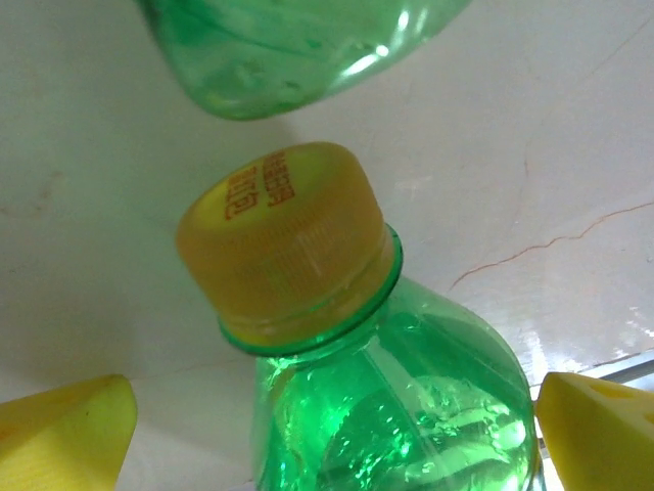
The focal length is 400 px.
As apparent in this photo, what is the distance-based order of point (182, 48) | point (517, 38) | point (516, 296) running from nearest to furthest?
point (182, 48), point (517, 38), point (516, 296)

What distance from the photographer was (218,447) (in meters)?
0.120

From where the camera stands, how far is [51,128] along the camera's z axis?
7.2 cm

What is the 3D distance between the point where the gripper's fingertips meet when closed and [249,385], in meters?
0.031

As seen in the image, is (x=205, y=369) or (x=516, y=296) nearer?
(x=205, y=369)

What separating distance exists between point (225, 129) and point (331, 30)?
0.092 feet

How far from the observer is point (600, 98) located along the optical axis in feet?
0.356

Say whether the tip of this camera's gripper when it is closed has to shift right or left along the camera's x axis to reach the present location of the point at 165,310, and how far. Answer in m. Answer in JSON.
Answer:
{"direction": "left", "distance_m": 0.040}

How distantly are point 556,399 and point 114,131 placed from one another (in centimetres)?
10.5

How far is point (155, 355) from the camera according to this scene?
10.0cm

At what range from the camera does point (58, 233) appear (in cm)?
8.0

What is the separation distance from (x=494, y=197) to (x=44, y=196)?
0.351ft

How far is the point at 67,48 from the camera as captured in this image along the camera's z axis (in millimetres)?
67

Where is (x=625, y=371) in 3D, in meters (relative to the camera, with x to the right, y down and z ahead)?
(0.138, 0.059, 0.184)

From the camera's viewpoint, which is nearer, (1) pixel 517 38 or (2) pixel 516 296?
(1) pixel 517 38

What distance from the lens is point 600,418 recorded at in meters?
0.072

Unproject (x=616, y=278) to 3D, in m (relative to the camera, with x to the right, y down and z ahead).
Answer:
(0.107, 0.013, 0.148)

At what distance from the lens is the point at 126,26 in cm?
6.8

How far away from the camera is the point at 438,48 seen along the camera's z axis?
0.289 feet

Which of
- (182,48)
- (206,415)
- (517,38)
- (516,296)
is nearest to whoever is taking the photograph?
(182,48)

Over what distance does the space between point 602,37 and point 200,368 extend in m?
0.133

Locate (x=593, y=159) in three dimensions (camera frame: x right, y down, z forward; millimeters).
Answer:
(79, -25, 118)

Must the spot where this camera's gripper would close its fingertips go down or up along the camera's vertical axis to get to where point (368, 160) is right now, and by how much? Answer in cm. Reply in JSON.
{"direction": "up", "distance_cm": 5.5}

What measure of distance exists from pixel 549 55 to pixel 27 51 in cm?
11.0

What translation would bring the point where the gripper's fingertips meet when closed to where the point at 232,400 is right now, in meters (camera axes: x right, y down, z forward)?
(-0.029, 0.009, 0.021)

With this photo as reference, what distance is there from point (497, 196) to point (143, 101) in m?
0.091

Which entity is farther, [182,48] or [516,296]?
[516,296]
